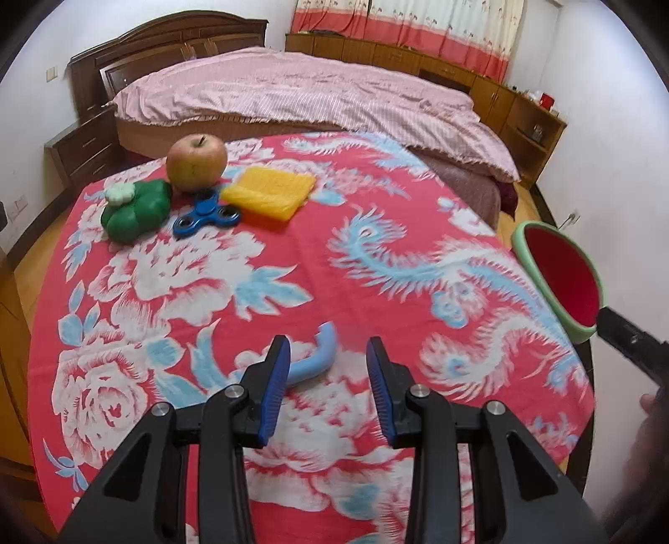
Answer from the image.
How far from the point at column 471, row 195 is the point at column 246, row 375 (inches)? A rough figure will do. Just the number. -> 29
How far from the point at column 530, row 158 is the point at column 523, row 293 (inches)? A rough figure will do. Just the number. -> 98
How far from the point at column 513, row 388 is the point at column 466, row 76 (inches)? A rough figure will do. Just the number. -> 119
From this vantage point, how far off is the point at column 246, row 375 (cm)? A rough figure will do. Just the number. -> 9
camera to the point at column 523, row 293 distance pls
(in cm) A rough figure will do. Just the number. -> 23
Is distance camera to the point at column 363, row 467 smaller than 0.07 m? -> No.
